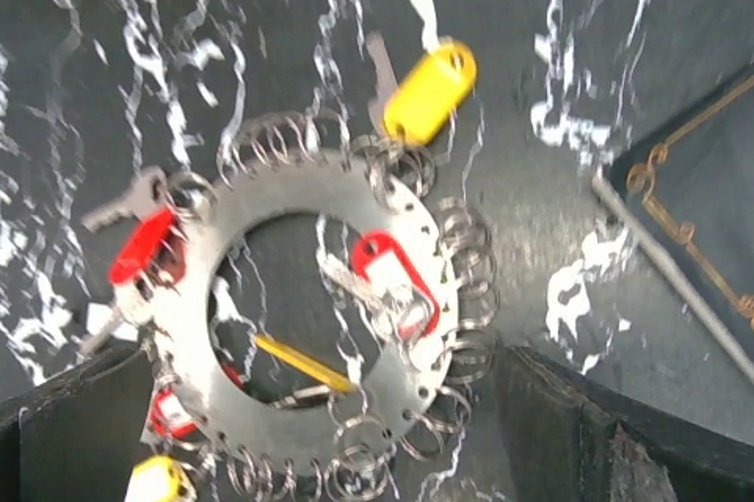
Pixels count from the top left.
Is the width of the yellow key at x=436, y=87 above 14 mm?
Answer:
Yes.
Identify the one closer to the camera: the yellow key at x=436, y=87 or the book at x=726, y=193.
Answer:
The book.
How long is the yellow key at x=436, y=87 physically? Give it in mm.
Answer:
48 mm.
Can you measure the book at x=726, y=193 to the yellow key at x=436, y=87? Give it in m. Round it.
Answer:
0.11 m.
